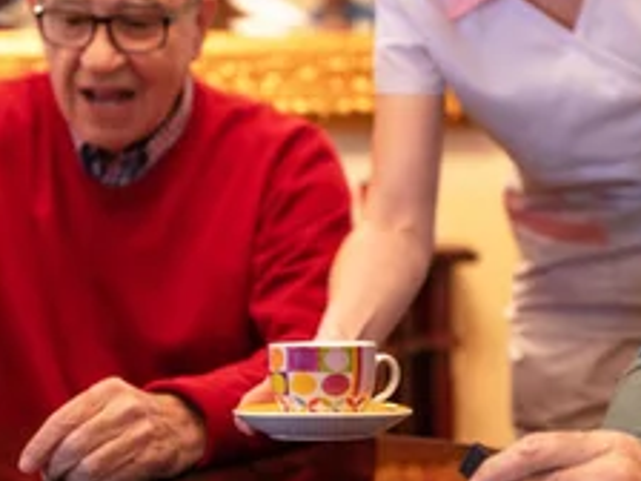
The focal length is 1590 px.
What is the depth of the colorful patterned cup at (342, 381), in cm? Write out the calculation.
Edge pixels: (269, 376), (400, 376)
True size ≈ 13.3 cm
Size in pixels = 400 - 269 = 131 px
Depth = focal length × true size / size in pixels = 1590 × 13.3 / 131 = 161.4 cm
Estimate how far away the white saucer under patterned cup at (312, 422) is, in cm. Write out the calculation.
Edge pixels: (235, 420), (409, 417)
True size ≈ 17.2 cm
Size in pixels = √((409 - 235)² + (420 - 417)²) = 174 px
Depth = focal length × true size / size in pixels = 1590 × 17.2 / 174 = 157.2 cm
